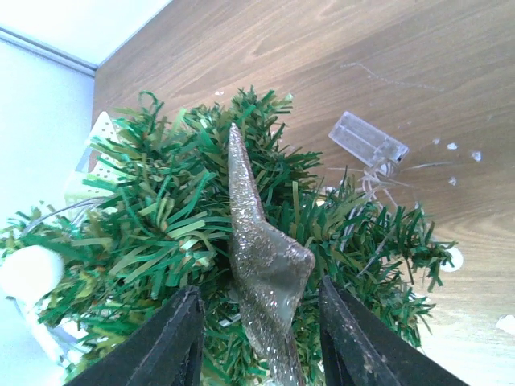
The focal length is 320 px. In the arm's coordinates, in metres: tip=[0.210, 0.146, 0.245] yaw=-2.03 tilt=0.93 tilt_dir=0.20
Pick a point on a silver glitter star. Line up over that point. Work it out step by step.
Silver glitter star: at (272, 267)
Spot straight below the gripper: (261, 302)
Gap right in the image ≈ 0.007 m
Gap up in the image ≈ 0.010 m
Image right, in the arm's axes = (cos(yaw), sin(yaw)) = (cos(-2.03), sin(-2.03)) = (-0.443, -0.896)
Image up, in the arm's axes = (-sin(yaw), cos(yaw)) = (0.896, -0.443)
Move = gap right × image right + gap up × image up = 0.007 × (-0.443, -0.896) + 0.010 × (0.896, -0.443) = (0.006, -0.011) m
Goal = tip + move = (0.210, 0.146) + (0.006, -0.011) = (0.216, 0.135) m
Distance to move = √(0.006² + (-0.011)²) = 0.013 m
Already lined up (within 0.02 m)? 0.013 < 0.02, so yes
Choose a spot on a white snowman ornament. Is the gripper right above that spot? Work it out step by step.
White snowman ornament: at (33, 271)
Spot straight below the gripper: (261, 302)
Gap right in the image ≈ -0.054 m
Gap up in the image ≈ 0.009 m
Image right, in the arm's axes = (cos(yaw), sin(yaw)) = (cos(-2.03), sin(-2.03)) = (-0.443, -0.896)
Image up, in the arm's axes = (-sin(yaw), cos(yaw)) = (0.896, -0.443)
Move = gap right × image right + gap up × image up = -0.054 × (-0.443, -0.896) + 0.009 × (0.896, -0.443) = (0.032, 0.044) m
Goal = tip + move = (0.210, 0.146) + (0.032, 0.044) = (0.242, 0.190) m
Distance to move = √(0.032² + 0.044²) = 0.054 m
Lined up (within 0.02 m)? 0.054 ≥ 0.02, so no
